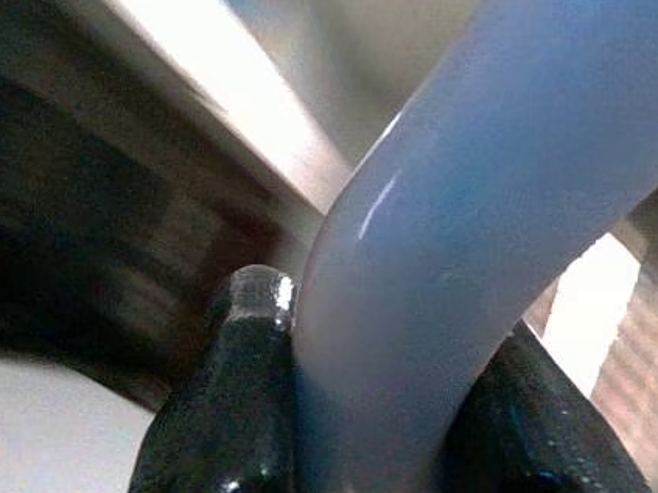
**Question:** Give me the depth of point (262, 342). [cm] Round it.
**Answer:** 7 centimetres

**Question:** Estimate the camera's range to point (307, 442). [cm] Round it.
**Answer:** 7 centimetres

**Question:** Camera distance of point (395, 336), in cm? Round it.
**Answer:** 6 centimetres

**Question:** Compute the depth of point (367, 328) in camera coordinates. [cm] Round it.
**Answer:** 6 centimetres

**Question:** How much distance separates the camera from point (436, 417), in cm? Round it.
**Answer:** 7 centimetres

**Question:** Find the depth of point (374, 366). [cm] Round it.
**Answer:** 6 centimetres

